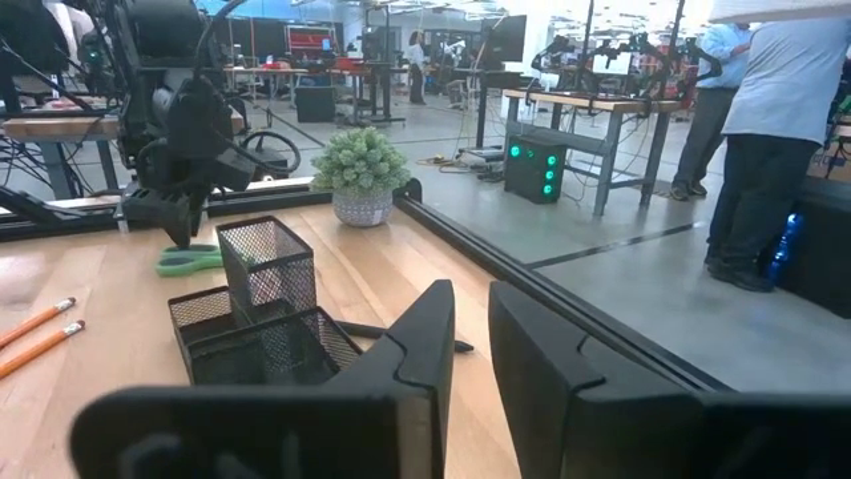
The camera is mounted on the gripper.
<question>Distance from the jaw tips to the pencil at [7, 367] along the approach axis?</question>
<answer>about 19.5 cm</answer>
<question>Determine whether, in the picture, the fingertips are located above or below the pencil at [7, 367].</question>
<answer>above</answer>
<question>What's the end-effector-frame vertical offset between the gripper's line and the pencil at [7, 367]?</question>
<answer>down by 17.0 cm</answer>
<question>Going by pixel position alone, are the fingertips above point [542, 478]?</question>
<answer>yes</answer>
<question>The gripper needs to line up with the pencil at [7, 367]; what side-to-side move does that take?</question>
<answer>left by 35.8 cm</answer>
